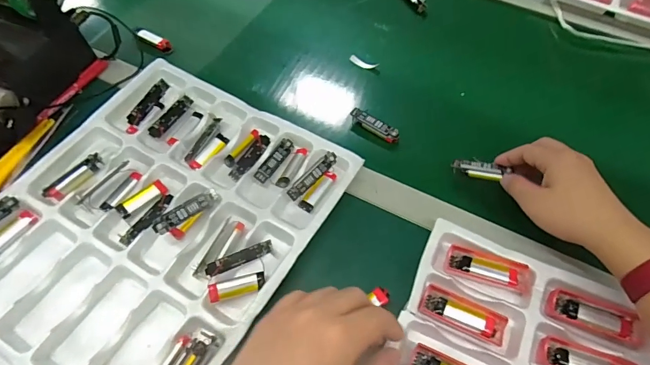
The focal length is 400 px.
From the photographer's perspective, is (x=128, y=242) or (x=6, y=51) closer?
(x=128, y=242)

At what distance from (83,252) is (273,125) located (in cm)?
24.4

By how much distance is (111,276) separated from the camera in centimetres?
41.8

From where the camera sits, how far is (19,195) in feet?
1.504

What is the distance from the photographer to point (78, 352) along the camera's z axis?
39.0cm

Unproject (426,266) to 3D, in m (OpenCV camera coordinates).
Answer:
(0.103, 0.085, 0.392)

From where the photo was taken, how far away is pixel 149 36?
2.020 ft

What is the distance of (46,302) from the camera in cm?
42.0

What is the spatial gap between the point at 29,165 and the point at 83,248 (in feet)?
0.484

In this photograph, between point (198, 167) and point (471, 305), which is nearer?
point (471, 305)

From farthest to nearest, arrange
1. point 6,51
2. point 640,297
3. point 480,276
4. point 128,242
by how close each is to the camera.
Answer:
1. point 6,51
2. point 128,242
3. point 480,276
4. point 640,297

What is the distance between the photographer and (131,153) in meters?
0.489

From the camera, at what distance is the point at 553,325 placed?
0.360 metres

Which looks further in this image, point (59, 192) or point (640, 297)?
point (59, 192)

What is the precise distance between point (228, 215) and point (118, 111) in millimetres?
206

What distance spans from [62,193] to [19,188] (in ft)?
0.153

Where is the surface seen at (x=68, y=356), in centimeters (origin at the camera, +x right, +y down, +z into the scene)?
(-23.6, 16.1, 38.9)

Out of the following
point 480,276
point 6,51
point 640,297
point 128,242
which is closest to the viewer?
point 640,297

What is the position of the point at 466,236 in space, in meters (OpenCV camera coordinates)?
(0.150, 0.057, 0.407)

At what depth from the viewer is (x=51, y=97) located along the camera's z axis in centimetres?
53.8

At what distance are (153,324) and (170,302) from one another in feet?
0.081

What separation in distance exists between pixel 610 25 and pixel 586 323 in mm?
515

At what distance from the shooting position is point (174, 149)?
48.9cm
